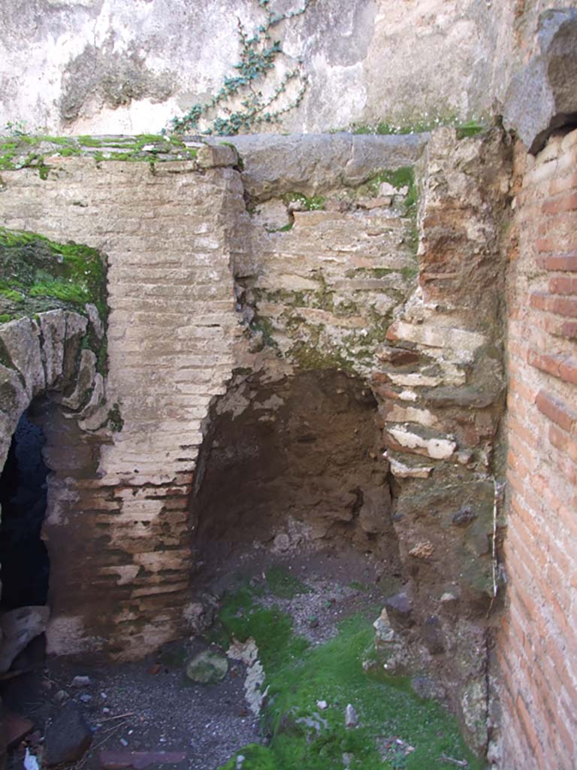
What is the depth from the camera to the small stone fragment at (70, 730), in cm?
288.9
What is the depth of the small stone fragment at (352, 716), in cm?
273.2
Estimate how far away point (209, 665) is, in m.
3.354
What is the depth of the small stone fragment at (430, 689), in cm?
284.8
